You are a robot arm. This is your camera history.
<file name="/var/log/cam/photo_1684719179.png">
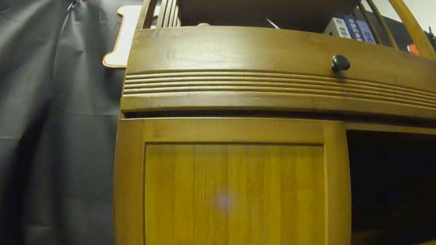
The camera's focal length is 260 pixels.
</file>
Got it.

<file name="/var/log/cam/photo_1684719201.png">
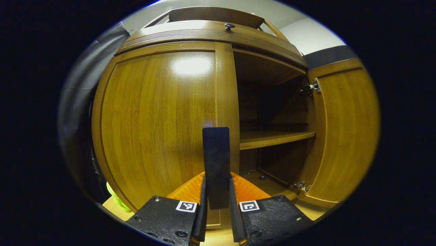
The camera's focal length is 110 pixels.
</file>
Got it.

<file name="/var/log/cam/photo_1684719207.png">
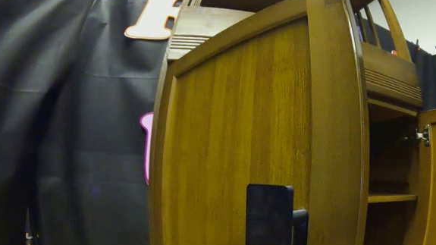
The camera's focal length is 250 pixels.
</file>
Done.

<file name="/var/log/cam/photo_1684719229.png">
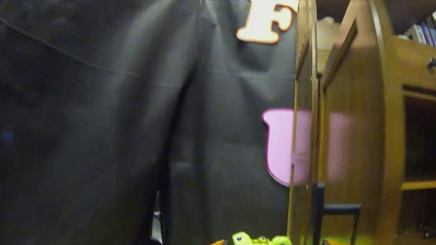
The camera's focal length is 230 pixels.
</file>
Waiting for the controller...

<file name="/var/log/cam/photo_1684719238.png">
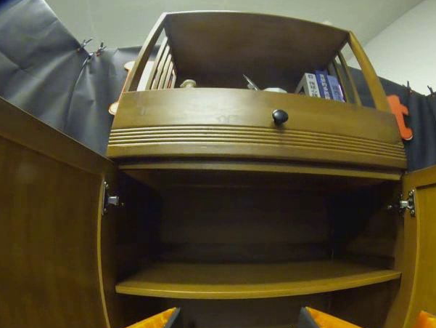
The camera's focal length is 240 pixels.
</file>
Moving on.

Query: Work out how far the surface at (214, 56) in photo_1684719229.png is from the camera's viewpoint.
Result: Around 70.7 cm.
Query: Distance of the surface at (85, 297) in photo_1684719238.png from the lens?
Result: Around 21.0 cm.
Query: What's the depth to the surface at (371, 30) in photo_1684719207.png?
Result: Around 56.4 cm.
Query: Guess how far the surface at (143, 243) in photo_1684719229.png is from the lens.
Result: Around 46.8 cm.
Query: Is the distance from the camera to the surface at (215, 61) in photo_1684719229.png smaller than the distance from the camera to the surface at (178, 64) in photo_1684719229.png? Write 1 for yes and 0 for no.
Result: 0
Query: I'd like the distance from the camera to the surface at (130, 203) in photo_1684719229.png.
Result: Around 37.7 cm.
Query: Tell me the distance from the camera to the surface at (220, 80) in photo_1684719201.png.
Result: Around 14.2 cm.
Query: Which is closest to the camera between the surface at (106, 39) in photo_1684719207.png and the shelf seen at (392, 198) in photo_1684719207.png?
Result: The shelf seen at (392, 198) in photo_1684719207.png.
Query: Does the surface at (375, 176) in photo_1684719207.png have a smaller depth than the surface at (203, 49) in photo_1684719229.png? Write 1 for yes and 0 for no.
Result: 1
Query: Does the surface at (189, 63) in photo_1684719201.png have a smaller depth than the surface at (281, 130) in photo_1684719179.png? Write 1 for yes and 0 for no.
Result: 1
